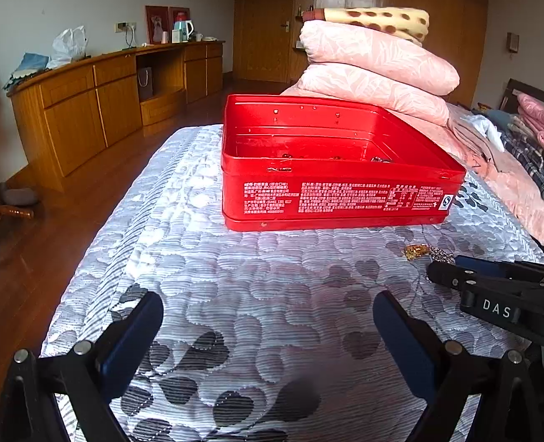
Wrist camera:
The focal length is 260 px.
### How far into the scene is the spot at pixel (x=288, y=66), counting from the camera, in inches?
131.5 inches

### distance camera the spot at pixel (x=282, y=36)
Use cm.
307.5 centimeters

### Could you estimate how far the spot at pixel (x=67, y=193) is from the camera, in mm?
1107 millimeters

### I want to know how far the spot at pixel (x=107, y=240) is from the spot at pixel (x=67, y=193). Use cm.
137.1 centimeters

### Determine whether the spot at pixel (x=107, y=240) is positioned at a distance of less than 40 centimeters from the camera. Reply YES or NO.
YES

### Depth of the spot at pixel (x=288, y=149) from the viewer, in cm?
37.0 centimeters

